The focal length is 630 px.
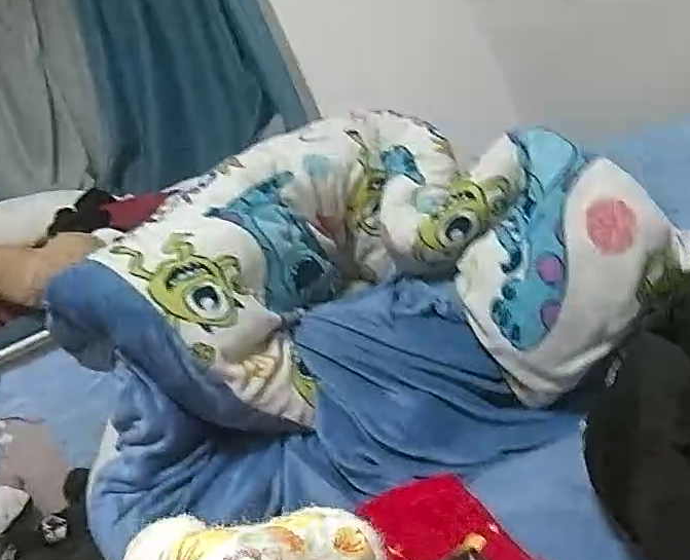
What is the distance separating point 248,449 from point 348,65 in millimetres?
941

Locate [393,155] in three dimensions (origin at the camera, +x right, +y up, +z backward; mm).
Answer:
(97, 249, -1240)

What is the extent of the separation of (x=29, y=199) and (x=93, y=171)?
0.930 feet

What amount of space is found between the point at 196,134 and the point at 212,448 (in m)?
1.338

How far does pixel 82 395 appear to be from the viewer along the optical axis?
1.330 m

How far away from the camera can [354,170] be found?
1225mm

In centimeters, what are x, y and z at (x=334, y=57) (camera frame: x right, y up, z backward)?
(-1.2, 53.8, -145.2)

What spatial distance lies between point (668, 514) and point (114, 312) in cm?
78.5

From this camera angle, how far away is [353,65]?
4.777 ft

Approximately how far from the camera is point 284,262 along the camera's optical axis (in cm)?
109.6

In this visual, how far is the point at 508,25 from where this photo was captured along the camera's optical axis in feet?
4.535

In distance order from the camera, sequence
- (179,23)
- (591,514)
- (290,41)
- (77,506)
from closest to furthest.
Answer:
1. (591,514)
2. (77,506)
3. (290,41)
4. (179,23)

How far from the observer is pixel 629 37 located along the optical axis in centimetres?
100.4

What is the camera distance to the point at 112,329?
0.905 metres

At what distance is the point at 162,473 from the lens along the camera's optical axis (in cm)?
91.3

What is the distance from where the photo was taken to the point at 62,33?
6.447 ft

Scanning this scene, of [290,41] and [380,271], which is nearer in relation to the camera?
[380,271]

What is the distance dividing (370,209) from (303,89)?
1.418 ft

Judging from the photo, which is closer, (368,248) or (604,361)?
(604,361)

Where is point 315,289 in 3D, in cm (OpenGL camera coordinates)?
(-5.4, -1.7, -115.8)

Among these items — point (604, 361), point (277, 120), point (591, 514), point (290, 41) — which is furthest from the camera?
point (277, 120)

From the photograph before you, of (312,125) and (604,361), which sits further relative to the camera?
(312,125)

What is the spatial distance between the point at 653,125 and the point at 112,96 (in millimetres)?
1635
